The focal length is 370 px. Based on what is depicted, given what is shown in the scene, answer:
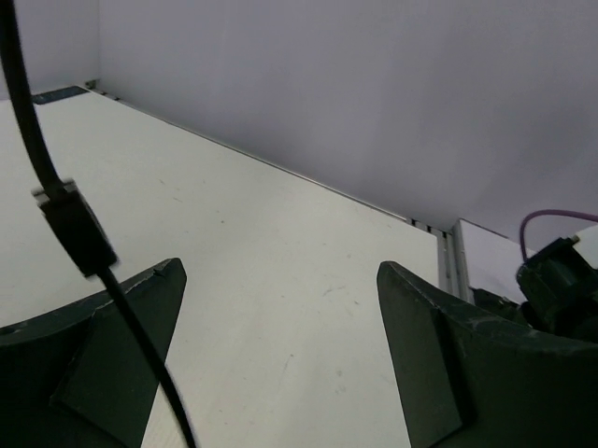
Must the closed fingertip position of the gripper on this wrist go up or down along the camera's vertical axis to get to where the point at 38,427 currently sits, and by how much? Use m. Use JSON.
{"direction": "down", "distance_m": 0.022}

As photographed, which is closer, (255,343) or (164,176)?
(255,343)

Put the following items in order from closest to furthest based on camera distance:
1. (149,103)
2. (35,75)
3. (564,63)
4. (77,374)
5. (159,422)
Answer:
1. (77,374)
2. (159,422)
3. (564,63)
4. (35,75)
5. (149,103)

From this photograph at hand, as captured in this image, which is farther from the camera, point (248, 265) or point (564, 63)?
point (564, 63)

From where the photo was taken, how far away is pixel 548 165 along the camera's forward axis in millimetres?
577

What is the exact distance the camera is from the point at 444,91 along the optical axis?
22.29 inches

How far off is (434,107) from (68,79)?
638mm

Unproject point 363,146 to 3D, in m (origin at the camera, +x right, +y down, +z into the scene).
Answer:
(0.124, -0.143, 0.643)

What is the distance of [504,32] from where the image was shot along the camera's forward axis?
0.503 metres

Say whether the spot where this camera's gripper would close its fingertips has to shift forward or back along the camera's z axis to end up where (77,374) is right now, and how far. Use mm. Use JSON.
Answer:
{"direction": "back", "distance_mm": 70}

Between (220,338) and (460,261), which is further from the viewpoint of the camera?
(460,261)

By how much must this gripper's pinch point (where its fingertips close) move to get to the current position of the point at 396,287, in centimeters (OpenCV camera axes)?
(4.1, 0.4, -2.5)

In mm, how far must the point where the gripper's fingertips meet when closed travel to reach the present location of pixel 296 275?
295

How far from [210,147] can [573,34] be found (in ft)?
1.785

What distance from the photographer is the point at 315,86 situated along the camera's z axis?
61.5 cm

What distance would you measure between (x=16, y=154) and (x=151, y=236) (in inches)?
8.72

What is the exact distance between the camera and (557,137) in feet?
1.811

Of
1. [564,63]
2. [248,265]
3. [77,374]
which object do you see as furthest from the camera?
[564,63]

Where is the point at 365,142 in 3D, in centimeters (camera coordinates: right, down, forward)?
(12.8, -14.8, 63.8)

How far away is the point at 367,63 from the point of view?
1.893ft

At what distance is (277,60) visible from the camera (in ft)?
2.002

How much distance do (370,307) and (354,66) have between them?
1.257ft

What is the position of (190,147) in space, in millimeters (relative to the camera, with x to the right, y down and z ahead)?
(-167, -131, 603)

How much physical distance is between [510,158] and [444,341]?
2.006ft

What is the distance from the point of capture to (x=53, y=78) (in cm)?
62.3

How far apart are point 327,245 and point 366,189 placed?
0.215 meters

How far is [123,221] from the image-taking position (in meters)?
0.426
